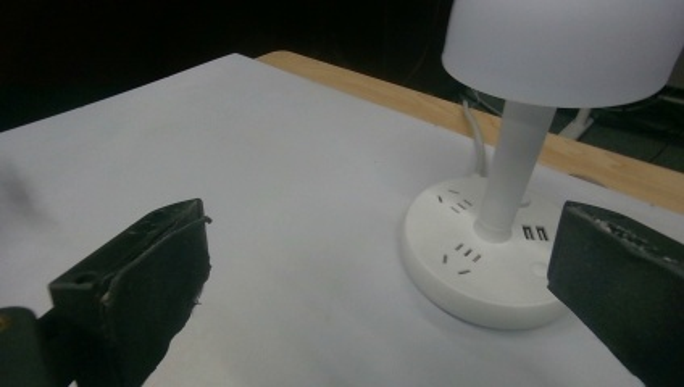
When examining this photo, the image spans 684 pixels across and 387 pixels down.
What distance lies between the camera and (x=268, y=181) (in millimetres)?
333

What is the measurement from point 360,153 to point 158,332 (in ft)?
1.000

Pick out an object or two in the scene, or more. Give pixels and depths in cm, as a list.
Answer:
- lamp [499, 194]: 20.5 cm

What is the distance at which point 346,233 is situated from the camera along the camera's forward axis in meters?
0.279

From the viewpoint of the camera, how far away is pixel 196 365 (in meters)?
0.204

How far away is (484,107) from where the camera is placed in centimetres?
164.4

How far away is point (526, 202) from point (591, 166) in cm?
17.3

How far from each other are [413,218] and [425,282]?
0.047m

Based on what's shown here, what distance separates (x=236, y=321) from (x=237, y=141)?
0.732 ft

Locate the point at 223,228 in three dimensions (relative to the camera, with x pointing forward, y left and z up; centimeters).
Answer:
(28.9, 9.7, -2.9)

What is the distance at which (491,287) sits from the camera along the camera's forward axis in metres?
0.201

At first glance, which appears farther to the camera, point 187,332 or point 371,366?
point 187,332

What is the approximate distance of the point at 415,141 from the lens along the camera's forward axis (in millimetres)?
374

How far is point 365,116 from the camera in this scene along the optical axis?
419 millimetres

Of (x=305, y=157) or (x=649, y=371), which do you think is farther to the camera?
(x=305, y=157)

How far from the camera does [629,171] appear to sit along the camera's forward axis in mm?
353

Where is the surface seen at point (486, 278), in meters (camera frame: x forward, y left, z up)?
(0.206, -0.085, -0.050)
